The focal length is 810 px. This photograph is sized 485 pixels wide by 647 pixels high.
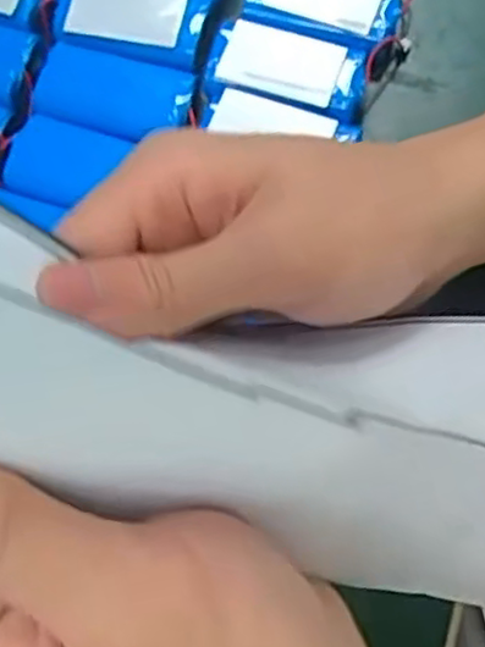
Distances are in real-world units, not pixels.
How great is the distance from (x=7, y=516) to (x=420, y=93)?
0.940 feet

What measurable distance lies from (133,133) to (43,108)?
0.134 ft

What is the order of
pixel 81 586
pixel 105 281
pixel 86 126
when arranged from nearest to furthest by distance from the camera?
pixel 81 586 < pixel 105 281 < pixel 86 126

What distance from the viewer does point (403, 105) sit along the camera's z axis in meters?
0.362

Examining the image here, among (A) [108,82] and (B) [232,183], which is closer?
(B) [232,183]

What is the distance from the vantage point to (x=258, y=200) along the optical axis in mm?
207

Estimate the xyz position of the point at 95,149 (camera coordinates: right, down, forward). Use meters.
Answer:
(-0.063, -0.075, 0.351)

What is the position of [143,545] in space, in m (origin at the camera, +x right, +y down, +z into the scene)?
(-0.018, 0.040, 0.151)

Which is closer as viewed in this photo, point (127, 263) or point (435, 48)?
point (127, 263)

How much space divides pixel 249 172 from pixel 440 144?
7.0 cm

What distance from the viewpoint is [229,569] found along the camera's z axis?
157 mm

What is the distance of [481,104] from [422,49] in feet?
0.125

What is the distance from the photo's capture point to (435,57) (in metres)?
0.362

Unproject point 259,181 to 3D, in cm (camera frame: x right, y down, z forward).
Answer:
(0.5, -3.7, 20.9)

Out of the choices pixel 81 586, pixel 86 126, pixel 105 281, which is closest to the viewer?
pixel 81 586

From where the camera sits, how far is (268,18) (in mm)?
352

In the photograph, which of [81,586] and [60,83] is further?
[60,83]

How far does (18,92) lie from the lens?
35.6 cm

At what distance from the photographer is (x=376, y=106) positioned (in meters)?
0.361

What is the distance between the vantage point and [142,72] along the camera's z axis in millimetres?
358

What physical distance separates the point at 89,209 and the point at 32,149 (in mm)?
150

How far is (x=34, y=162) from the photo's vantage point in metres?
0.349
